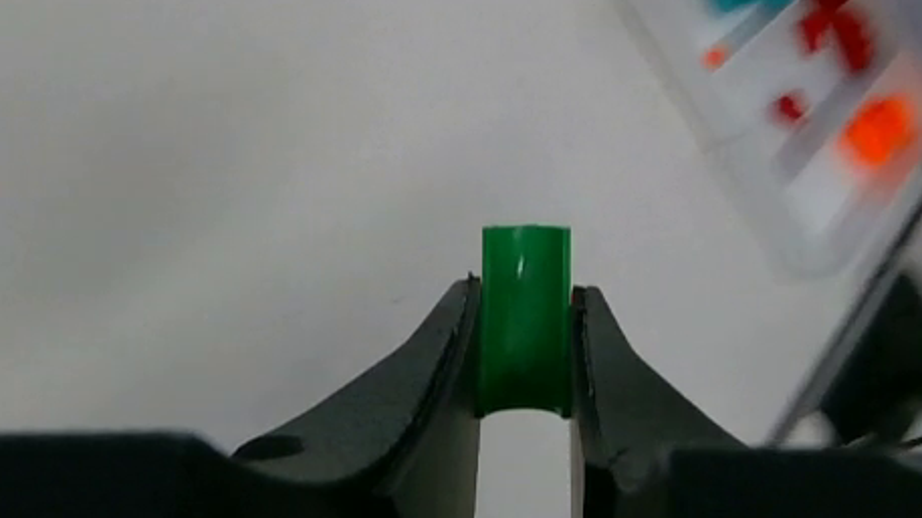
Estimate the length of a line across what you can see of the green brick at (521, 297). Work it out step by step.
Actual span ≈ 3.1 cm
Opposite edges: (521, 226), (521, 408)
Apparent span = 408 - 226 = 182 px
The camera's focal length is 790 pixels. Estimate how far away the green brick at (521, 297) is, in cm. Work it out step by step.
Depth = focal length * actual span / apparent span = 790 * 3.1 / 182 = 13.5 cm
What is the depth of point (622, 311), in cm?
51.7
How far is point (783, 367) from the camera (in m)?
0.601
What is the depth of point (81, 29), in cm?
36.3
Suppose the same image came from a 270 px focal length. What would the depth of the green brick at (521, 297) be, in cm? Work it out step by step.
Depth = focal length * actual span / apparent span = 270 * 3.1 / 182 = 4.6 cm
